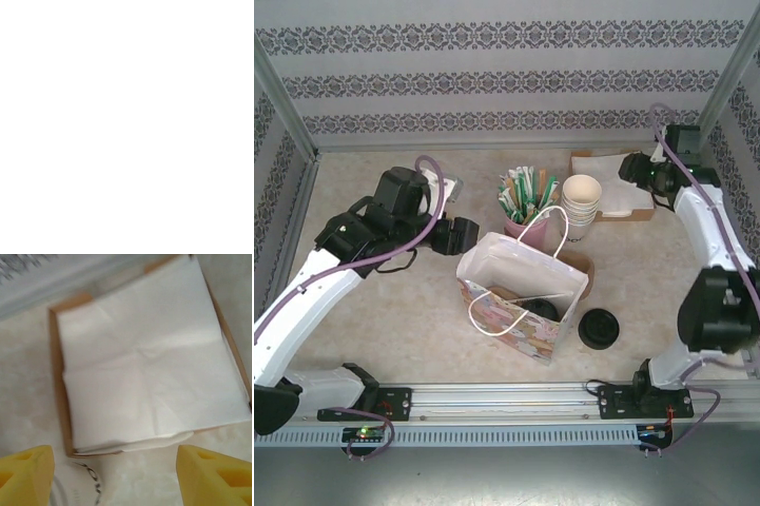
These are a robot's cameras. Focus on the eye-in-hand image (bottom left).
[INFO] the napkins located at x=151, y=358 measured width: 0.198 meters.
